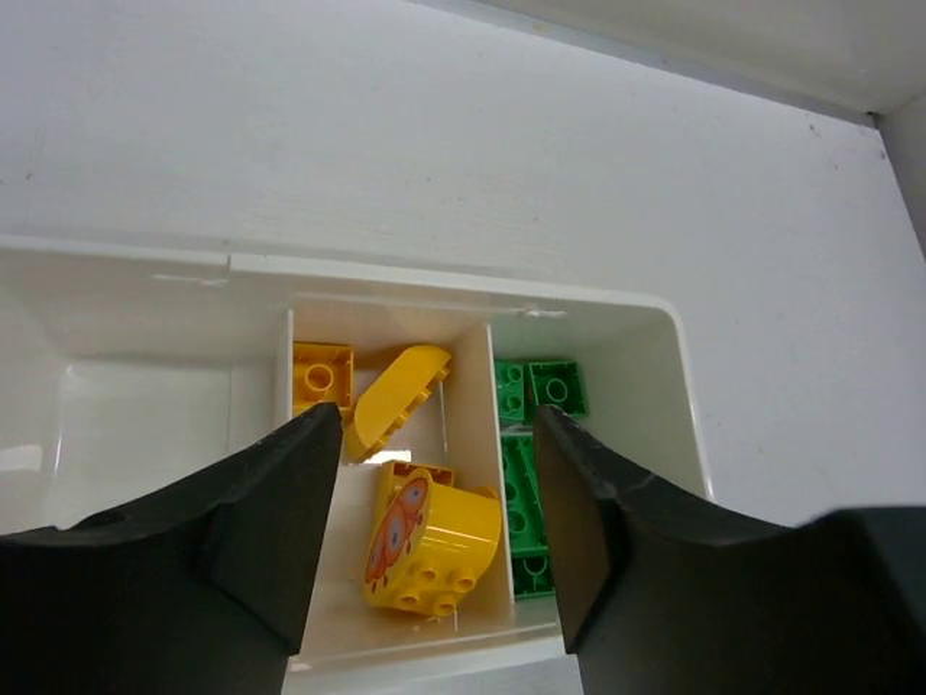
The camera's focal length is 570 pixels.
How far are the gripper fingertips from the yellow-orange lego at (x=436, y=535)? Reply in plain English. Straight-line range from the fingertips to the yellow-orange lego at (x=436, y=535): 8 cm.
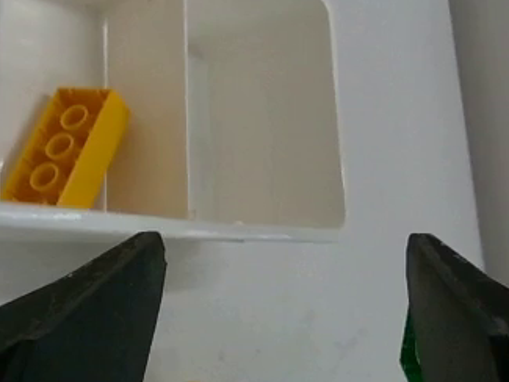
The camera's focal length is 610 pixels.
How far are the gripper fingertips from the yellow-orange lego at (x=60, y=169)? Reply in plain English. Straight-line range from the fingertips to the yellow-orange lego at (x=60, y=169): 15 cm.
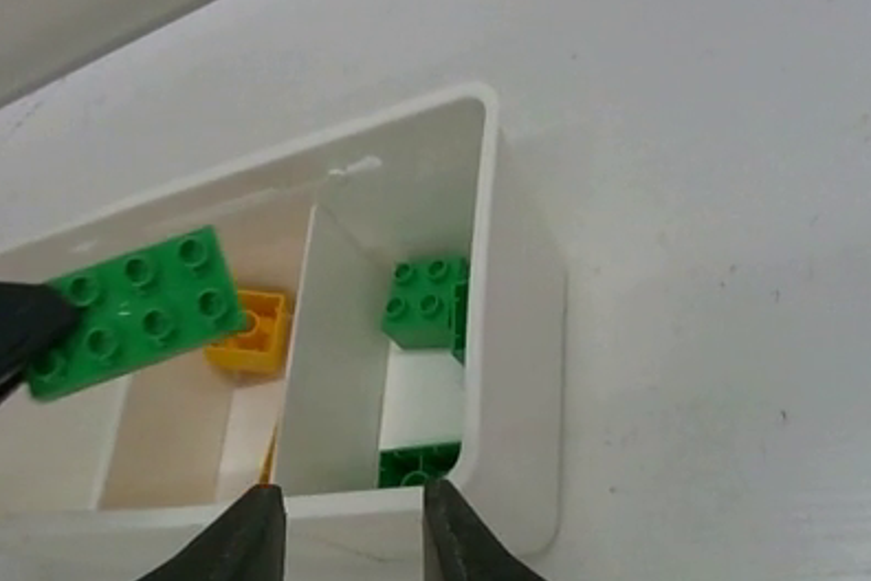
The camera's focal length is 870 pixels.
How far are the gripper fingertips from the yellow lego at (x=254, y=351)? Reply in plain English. Straight-line range from the fingertips to the yellow lego at (x=254, y=351): 24 cm.
